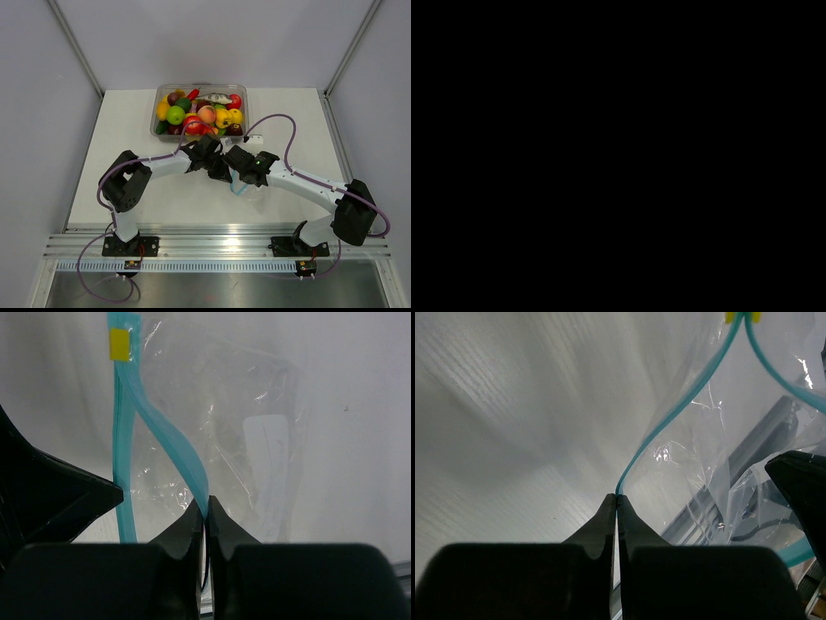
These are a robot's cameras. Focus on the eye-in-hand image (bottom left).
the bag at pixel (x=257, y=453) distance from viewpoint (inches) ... 10.1
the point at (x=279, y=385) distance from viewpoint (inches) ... 9.7
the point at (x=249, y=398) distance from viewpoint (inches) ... 9.7
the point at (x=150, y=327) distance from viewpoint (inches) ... 8.9
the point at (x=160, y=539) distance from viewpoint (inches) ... 3.3
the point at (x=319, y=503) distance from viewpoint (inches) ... 10.8
